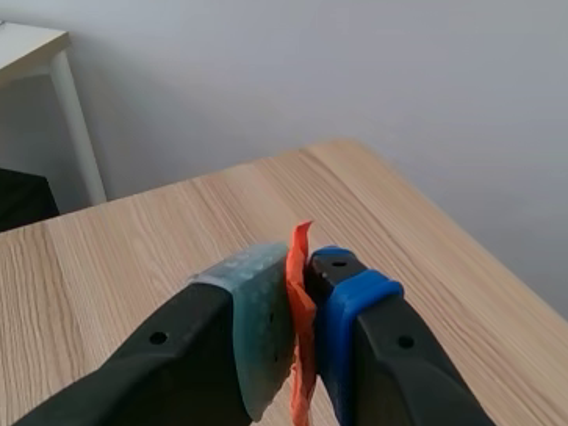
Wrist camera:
> Roughly how far is pixel <49, 194> from pixel <446, 425> in the actual scene? I need it in millimetres. Just the number.
1377
> how far away is pixel <89, 357> from pixel <219, 83>
I need it in millimetres. Just the number.
699
> What's the camera's distance to pixel <219, 83>? I need it in millimetres. Just the number.
1150
> Checking: how far is pixel <446, 425> from my camera right now? I need it in millimetres. Just the number.
68
> Distance, pixel <33, 105> to pixel <61, 367>? I need it in millimetres. Just the number.
917
> What is the distance between the camera and pixel <49, 194>? I need it in millimetres. Just the number.
1348
